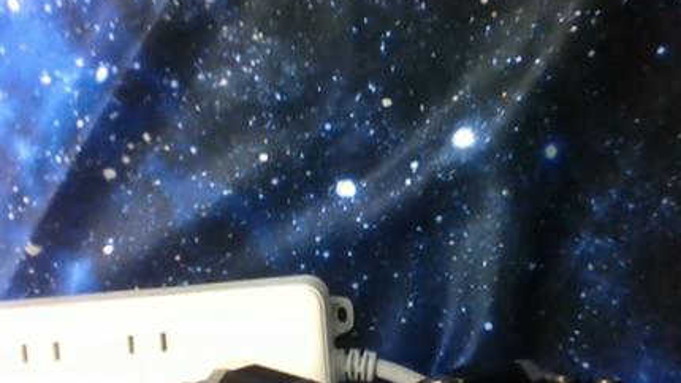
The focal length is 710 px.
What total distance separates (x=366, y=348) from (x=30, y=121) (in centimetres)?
17.4

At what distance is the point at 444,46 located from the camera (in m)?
0.302

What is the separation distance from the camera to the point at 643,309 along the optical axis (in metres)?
0.298

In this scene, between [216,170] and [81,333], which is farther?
[216,170]

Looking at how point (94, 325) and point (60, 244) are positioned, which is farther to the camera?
point (60, 244)

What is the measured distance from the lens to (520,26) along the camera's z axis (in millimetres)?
298

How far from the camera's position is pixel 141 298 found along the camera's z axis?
29.1 cm

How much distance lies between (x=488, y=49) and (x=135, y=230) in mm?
170

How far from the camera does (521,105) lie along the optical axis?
29.8 centimetres

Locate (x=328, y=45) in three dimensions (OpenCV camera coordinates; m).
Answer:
(-0.005, -0.063, 0.306)

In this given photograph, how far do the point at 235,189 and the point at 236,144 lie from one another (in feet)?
0.063

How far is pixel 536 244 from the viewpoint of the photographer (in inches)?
11.80

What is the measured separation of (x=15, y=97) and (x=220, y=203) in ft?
0.325

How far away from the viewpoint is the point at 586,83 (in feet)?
0.971

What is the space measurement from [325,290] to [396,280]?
0.105 feet

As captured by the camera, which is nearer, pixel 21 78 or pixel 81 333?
pixel 81 333

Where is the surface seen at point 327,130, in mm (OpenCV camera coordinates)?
(-6, -26, 308)

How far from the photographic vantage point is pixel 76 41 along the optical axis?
31.3 cm

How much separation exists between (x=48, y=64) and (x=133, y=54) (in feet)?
0.121

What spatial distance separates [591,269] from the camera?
299mm

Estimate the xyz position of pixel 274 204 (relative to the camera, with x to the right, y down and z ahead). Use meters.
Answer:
(-0.028, 0.006, 0.310)
